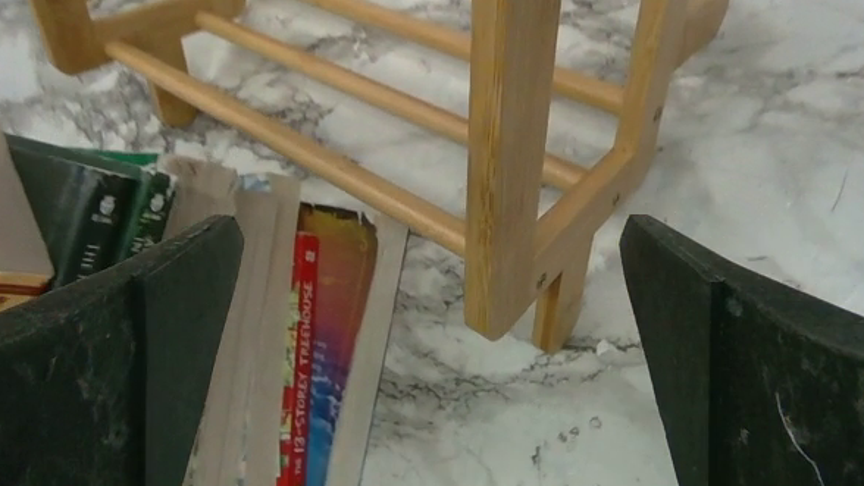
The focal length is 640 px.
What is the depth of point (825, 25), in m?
0.326
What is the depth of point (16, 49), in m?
0.655
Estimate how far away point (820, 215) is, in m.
0.303
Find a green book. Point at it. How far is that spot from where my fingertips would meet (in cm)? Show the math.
Where the fingertips would meet: at (426, 227), depth ≈ 14.9 cm
Green book: at (81, 187), depth ≈ 22.6 cm
Forward = object depth - fingertip depth = 22.6 - 14.9 = 7.7 cm
Right of the fingertips ≈ -12.7 cm
Down from the fingertips ≈ -0.4 cm
Total distance = sqrt(forward^2 + right^2 + down^2) = sqrt(7.7^2 + (-12.7)^2 + (-0.4)^2) = 14.9 cm
